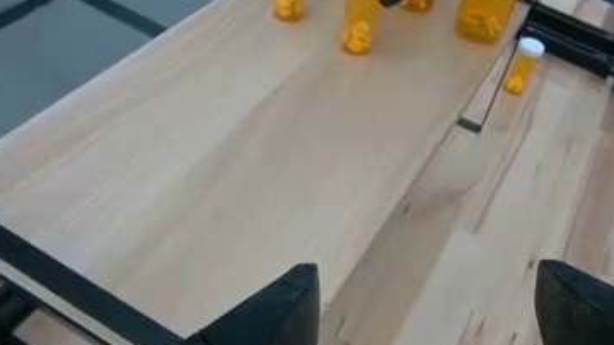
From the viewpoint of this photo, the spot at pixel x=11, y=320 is 391 mm away.
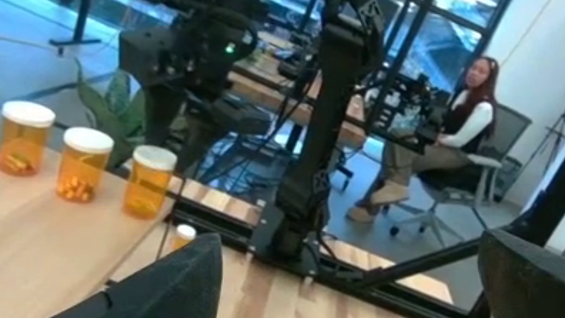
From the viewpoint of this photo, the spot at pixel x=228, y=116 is 440 mm away.
